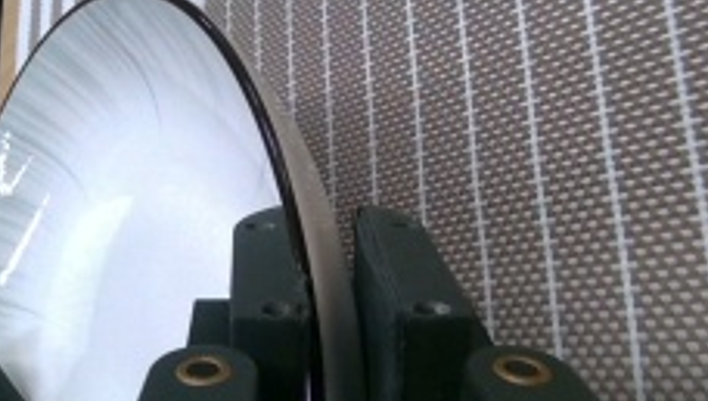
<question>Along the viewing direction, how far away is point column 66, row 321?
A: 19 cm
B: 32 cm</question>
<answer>A</answer>
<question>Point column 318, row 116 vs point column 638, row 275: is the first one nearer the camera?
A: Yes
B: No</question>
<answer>B</answer>
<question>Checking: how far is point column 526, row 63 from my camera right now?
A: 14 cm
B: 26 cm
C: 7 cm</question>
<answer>A</answer>
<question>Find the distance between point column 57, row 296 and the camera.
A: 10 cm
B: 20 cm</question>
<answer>B</answer>
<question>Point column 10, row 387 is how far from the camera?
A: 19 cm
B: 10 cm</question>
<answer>A</answer>
